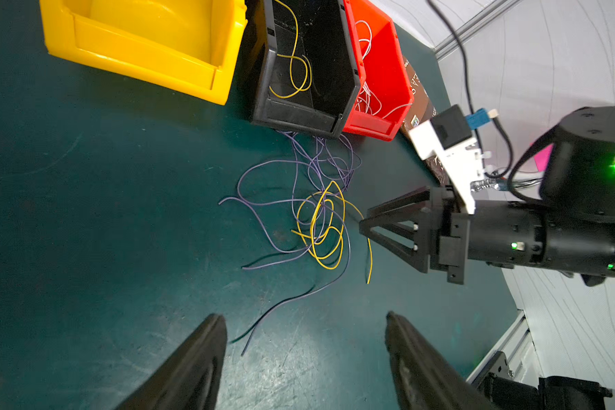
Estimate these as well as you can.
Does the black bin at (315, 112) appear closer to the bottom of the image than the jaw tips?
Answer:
no
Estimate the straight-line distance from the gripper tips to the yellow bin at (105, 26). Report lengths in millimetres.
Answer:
224mm
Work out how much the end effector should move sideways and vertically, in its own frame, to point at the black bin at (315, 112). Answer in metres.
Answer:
right: 0.011m; up: 0.050m
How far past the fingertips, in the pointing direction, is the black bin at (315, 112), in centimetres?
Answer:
21.3cm
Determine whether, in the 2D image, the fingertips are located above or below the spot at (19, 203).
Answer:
below
